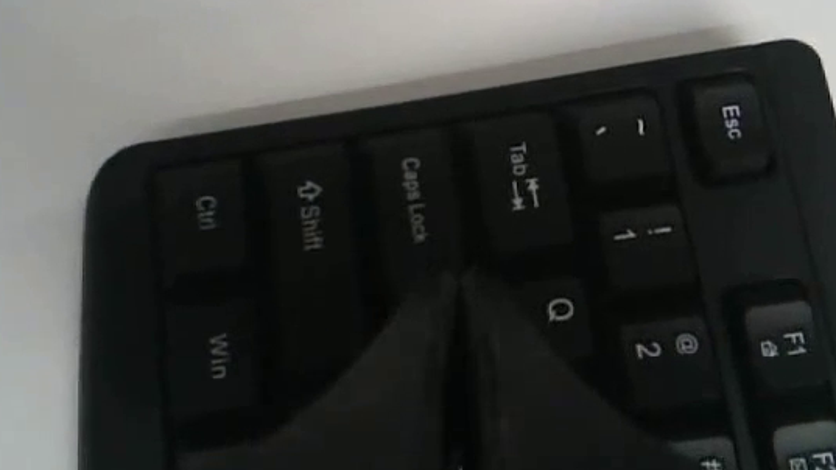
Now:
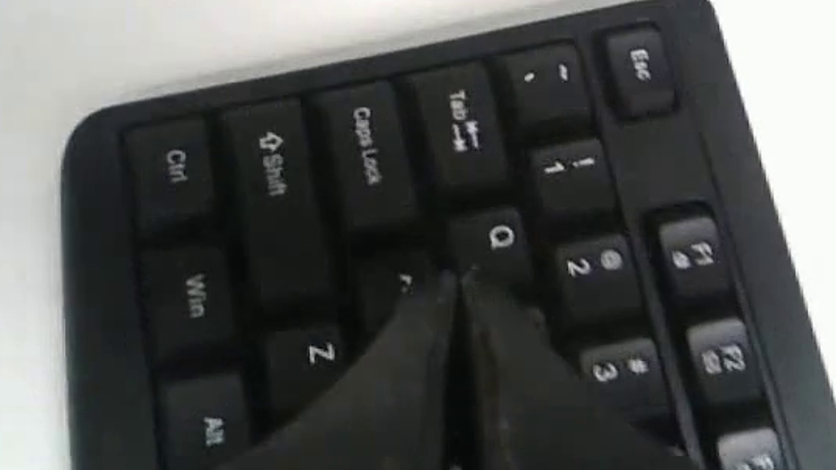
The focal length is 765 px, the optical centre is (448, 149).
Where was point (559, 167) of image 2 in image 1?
[630, 234]
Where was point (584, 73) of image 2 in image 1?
[664, 129]
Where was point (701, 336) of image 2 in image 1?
[789, 439]
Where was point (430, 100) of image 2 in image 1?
[488, 151]
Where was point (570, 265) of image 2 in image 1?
[638, 347]
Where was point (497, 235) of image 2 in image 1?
[555, 308]
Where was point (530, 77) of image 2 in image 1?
[601, 130]
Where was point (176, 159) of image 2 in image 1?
[206, 205]
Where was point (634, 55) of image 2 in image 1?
[725, 111]
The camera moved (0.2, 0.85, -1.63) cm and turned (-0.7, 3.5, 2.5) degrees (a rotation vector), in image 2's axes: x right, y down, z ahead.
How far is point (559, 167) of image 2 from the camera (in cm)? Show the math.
Match in image 1: (630, 234)
Lens distortion: small
With the camera's turn undone = (630, 234) rotated by (0.7, -3.5, -2.5) degrees = (584, 217)
Disparity in y = 217 - 167 = 50 px
Pixels from centre = 217 - 149 = 68 px
Depth = (focal length * move down - pixels from centre * move ahead) / disparity = (765 * 0.85 - 68 * (-1.63)) / 50 = (650.25 - (-110.84)) / 50 = 761.09 / 50 = 15.2 cm
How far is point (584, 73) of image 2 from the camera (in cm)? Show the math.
Match in image 1: (664, 129)
Lens distortion: small
With the camera's turn undone = (664, 129) rotated by (0.7, -3.5, -2.5) degrees = (613, 112)
Disparity in y = 112 - 73 = 39 px
Pixels from centre = 112 - 149 = -37 px
Depth = (focal length * move down - pixels from centre * move ahead) / disparity = (765 * 0.85 - (-37) * (-1.63)) / 39 = (650.25 - 60.31) / 39 = 589.94 / 39 = 15.1 cm
